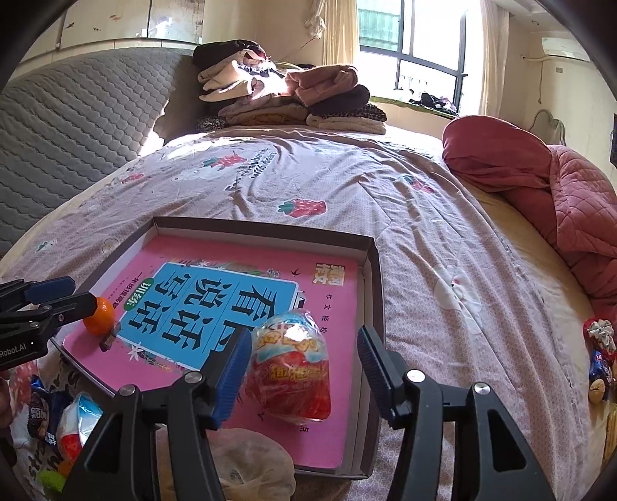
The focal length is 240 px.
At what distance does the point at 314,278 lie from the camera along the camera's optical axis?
0.785 feet

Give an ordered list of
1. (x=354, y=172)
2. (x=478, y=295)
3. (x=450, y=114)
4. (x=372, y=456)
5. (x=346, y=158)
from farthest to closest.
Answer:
1. (x=450, y=114)
2. (x=346, y=158)
3. (x=354, y=172)
4. (x=478, y=295)
5. (x=372, y=456)

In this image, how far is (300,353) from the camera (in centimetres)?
12.5

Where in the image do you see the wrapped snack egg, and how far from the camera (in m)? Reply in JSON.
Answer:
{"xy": [293, 370], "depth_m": 0.118}

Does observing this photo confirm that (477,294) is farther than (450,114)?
No

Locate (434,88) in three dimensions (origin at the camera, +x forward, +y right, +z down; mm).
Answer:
(2151, 1759, -2486)

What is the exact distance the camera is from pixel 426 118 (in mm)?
2008

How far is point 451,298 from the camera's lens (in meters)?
0.209

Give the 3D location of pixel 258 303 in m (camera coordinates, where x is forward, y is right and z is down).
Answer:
(0.213, -0.043, 0.031)

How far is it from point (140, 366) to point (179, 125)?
3.979 ft

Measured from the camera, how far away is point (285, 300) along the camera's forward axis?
0.713 ft

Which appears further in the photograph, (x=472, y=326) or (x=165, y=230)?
(x=165, y=230)

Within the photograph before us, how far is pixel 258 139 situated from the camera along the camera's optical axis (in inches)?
26.46

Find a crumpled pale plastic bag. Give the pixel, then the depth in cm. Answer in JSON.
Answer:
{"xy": [247, 463], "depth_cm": 7.6}

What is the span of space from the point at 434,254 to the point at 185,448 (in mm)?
307

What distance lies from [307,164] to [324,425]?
1.622 ft

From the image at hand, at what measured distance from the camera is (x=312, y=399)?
120 mm

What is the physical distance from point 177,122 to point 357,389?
129.0 centimetres

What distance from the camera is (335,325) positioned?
196 millimetres
